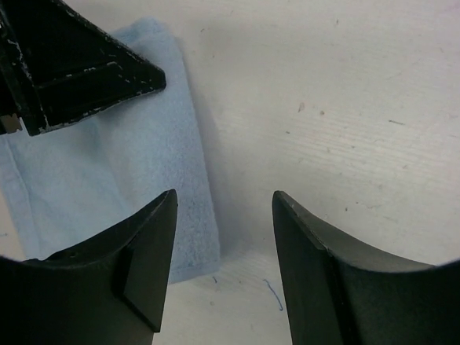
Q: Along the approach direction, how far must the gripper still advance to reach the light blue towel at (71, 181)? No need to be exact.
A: about 3 in
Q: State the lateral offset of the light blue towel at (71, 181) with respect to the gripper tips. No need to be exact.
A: left: 5 in
